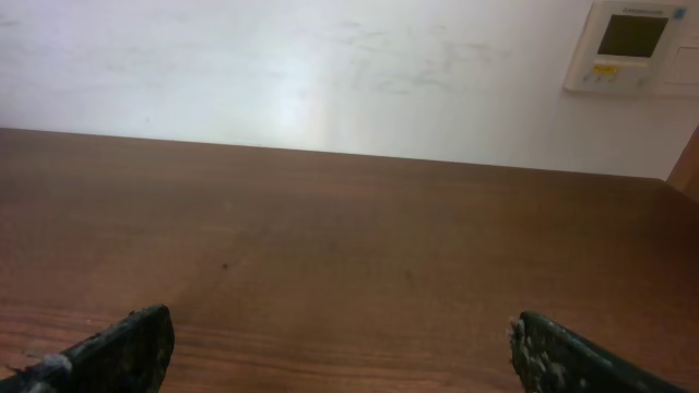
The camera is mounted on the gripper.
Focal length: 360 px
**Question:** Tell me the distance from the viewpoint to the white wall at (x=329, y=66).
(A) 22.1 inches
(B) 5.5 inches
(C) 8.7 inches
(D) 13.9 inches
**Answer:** A

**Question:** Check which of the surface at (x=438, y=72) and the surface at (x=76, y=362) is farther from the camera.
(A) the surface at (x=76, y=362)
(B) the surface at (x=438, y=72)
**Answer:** B

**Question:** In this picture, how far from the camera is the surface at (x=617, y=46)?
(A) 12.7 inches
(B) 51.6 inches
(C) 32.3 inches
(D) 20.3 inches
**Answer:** D

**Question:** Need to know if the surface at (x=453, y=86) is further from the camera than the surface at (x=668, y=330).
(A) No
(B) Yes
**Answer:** B

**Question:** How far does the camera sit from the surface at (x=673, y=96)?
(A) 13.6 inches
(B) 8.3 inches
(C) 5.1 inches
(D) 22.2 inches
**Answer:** D

